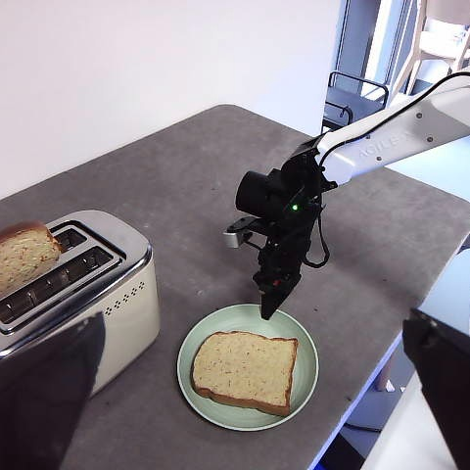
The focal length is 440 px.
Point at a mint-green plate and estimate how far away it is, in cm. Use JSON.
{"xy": [242, 317], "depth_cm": 70.6}
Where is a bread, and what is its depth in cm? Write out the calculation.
Location: (242, 369)
Opposite edges: (192, 365), (292, 377)
Size in the image = √((292 − 192)² + (377 − 365)²) = 101 px
True size ≈ 13.9 cm
Depth = focal length × true size ÷ size in the image = 440 × 13.9 ÷ 101 = 60.6 cm
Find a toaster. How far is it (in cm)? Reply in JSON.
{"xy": [103, 273], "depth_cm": 52.7}
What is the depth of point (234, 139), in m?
1.151
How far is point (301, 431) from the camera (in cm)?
58.5
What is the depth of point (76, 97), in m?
0.938
